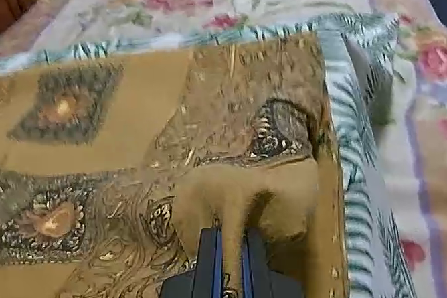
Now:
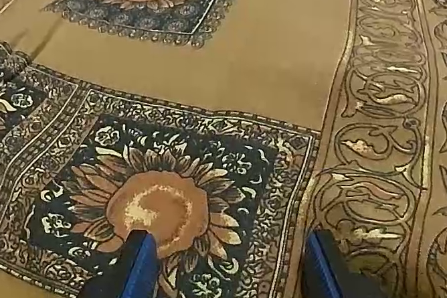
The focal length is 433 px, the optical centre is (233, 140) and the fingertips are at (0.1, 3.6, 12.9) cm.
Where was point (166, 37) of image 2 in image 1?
[72, 141]
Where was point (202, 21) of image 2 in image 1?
[92, 127]
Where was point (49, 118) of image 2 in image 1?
[11, 196]
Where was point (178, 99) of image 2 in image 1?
[74, 172]
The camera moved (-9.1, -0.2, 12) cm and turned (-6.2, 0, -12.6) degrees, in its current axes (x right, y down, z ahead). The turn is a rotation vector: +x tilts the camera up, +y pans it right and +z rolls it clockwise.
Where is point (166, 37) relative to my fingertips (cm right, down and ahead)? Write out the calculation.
Same point in image 1: (72, 141)
Lens distortion: too large to triangulate
Depth: about 17.0 cm
Right of the camera: about -2.7 cm
Down from the camera: about -4.2 cm
Offset = (right, down, depth) - fingertips = (-2.7, -4.2, 17.0) - (0.1, 3.6, 12.9) = (-2.8, -7.8, 4.1) cm
Is that point where the fingertips would close? no
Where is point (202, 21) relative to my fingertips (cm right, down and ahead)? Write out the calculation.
Same point in image 1: (92, 127)
Lens distortion: too large to triangulate
Depth: about 17.6 cm
Right of the camera: about -1.3 cm
Down from the camera: about -5.0 cm
Offset = (right, down, depth) - fingertips = (-1.3, -5.0, 17.6) - (0.1, 3.6, 12.9) = (-1.4, -8.6, 4.7) cm
Is that point where the fingertips would close? no
